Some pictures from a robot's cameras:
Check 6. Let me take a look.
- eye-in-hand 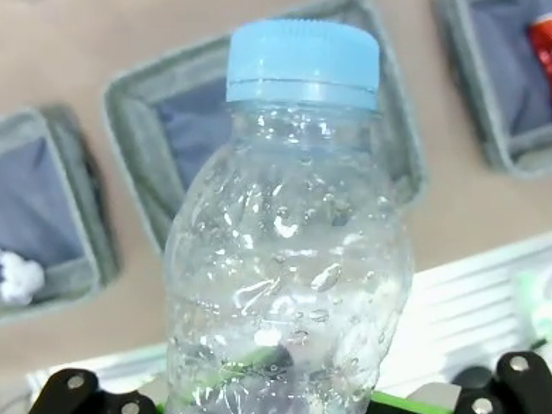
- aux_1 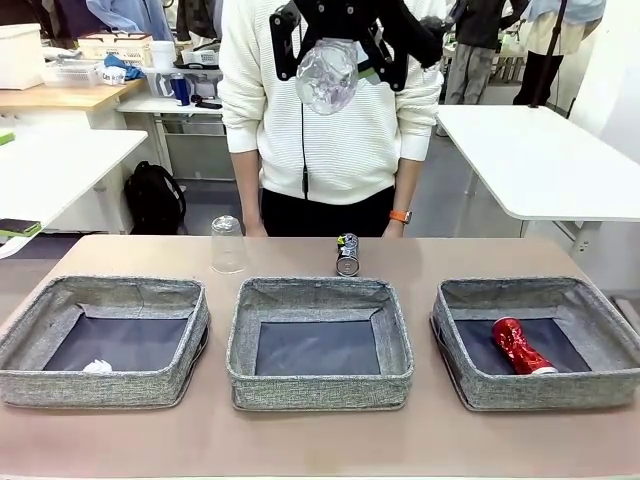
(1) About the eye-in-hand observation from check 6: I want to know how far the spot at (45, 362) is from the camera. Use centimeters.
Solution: The distance between the lens and the spot at (45, 362) is 64.1 centimeters.
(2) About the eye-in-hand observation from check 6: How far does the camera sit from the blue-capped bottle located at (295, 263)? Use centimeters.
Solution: The range from the camera to the blue-capped bottle located at (295, 263) is 8.5 centimeters.
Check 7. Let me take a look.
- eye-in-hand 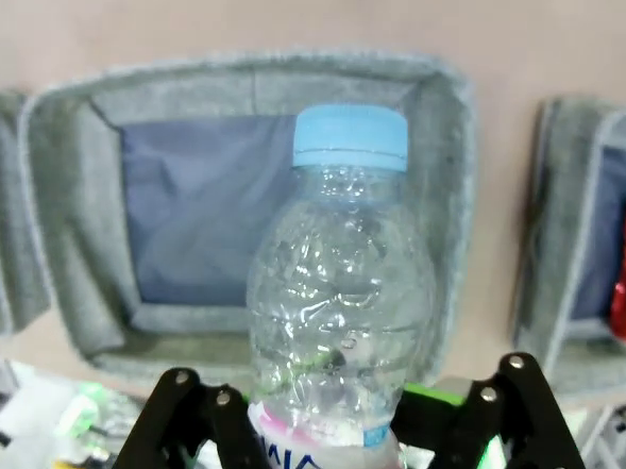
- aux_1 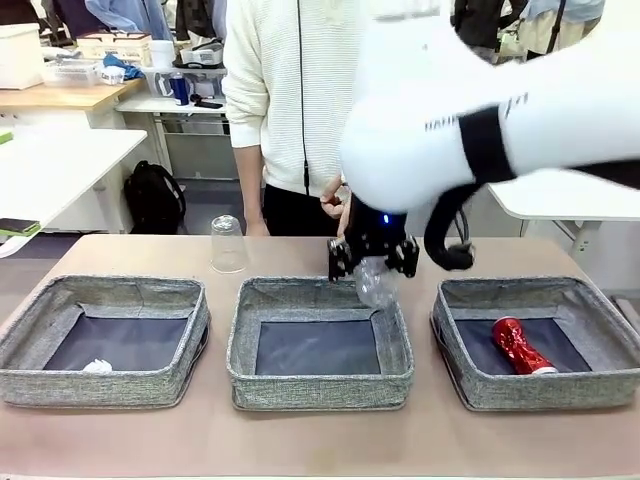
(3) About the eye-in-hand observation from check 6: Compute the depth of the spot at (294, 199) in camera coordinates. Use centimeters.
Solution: As far as I can tell, the spot at (294, 199) is 8.7 centimeters from the camera.
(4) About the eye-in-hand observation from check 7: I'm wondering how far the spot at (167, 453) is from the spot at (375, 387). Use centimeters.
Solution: From the spot at (375, 387) to the spot at (167, 453) it is 5.7 centimeters.
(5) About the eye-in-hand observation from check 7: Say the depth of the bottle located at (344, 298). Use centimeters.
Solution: The bottle located at (344, 298) has a depth from the camera of 9.0 centimeters.
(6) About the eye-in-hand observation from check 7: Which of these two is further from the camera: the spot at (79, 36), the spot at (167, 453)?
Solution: Of the spot at (79, 36) and the spot at (167, 453), the one farther from the camera is the spot at (79, 36).
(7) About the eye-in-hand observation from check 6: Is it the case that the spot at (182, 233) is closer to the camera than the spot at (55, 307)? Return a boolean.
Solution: True
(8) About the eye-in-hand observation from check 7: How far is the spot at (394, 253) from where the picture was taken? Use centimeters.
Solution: The estimated depth of the spot at (394, 253) from the camera is 9.2 centimeters.
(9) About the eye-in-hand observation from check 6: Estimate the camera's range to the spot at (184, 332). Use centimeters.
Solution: In camera coordinates, the spot at (184, 332) has a depth of 9.5 centimeters.
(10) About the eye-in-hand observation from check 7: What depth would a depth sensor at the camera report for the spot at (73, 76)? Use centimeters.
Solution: The spot at (73, 76) sits 27.5 centimeters from the camera.
